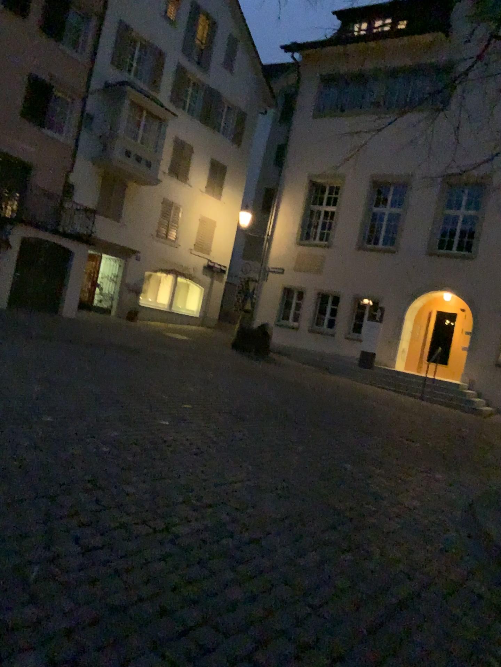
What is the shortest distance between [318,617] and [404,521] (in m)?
1.89

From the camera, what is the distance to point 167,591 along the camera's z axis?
7.95 feet

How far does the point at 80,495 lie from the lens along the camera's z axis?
10.9ft

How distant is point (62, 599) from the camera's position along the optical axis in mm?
2205

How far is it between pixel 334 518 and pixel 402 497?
1192 mm

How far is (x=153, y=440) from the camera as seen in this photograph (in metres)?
4.92

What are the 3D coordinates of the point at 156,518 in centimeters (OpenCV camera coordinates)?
(-54, 112, 322)

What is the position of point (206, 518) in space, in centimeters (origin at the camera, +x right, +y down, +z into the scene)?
(-27, 117, 338)

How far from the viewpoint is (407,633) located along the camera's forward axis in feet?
8.16

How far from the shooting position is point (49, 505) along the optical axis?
3094mm

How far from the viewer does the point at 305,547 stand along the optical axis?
10.6 ft

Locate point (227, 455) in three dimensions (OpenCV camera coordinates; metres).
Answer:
(-0.20, 1.16, 4.95)

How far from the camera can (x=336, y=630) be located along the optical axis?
239cm

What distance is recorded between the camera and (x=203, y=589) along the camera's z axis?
2.50 metres
